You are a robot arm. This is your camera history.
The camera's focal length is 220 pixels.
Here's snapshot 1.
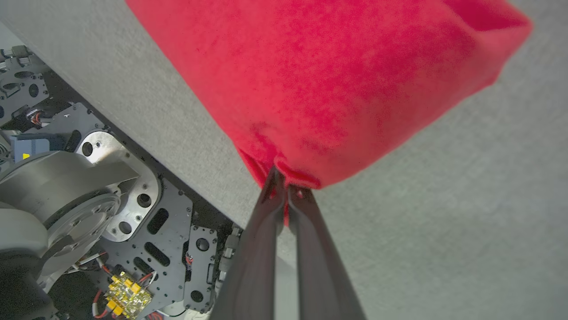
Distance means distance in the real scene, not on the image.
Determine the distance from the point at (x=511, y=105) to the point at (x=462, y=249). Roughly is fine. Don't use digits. Ten centimetres
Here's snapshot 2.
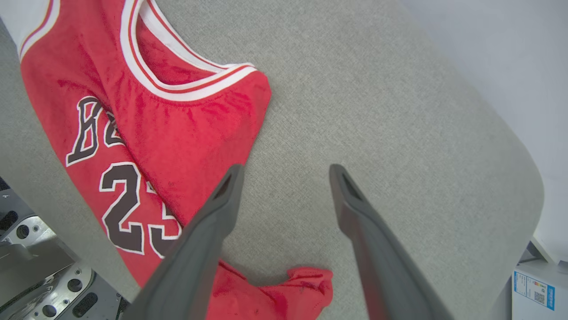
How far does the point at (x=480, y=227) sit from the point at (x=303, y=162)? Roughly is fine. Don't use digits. Twenty-six centimetres
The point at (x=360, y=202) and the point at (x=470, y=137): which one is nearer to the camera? The point at (x=360, y=202)
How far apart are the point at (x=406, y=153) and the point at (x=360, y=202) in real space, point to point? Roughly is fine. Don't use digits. Twenty-two centimetres
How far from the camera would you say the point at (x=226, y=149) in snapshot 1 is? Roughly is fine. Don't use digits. Fifteen centimetres
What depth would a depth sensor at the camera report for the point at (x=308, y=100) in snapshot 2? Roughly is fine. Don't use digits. Twenty-four centimetres
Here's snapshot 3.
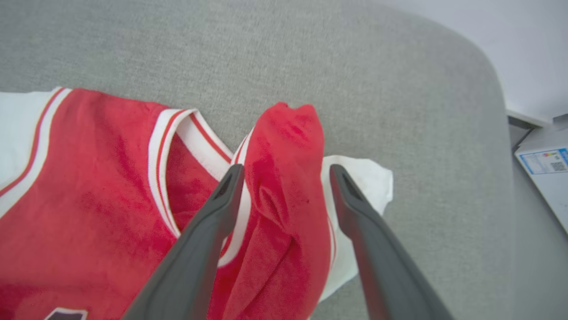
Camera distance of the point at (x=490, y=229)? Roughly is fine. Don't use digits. Nineteen centimetres
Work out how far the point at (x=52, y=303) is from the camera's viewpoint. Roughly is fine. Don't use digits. Eleven centimetres
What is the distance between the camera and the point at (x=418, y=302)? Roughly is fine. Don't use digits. Five centimetres
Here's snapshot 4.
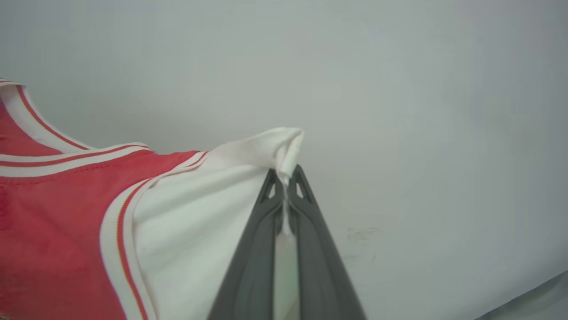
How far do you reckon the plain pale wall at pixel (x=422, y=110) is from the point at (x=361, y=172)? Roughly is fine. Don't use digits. Sixteen centimetres
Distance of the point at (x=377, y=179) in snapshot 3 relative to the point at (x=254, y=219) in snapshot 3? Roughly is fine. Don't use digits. Nine centimetres
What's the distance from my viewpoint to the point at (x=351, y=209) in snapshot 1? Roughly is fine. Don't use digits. Fifteen centimetres
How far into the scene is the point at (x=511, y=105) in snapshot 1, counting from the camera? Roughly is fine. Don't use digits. Twelve centimetres
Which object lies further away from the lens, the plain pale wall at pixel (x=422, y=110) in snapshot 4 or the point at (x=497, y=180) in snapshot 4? The point at (x=497, y=180) in snapshot 4
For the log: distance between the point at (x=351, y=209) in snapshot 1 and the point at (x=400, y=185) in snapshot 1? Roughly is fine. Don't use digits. Four centimetres
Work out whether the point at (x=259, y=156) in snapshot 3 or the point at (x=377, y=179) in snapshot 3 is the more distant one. The point at (x=377, y=179) in snapshot 3
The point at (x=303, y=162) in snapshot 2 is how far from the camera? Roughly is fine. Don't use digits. Twenty-four centimetres
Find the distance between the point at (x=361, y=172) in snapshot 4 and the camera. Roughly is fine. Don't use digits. Forty-six centimetres
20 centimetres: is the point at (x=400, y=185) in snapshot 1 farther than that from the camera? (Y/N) N
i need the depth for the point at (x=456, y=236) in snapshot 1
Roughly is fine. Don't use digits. Fourteen centimetres
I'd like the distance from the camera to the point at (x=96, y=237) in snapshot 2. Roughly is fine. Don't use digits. Twenty-two centimetres
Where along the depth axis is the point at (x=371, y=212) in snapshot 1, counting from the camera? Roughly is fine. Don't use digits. Fifteen centimetres
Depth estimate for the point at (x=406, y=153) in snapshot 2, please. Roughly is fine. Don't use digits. Twenty-six centimetres
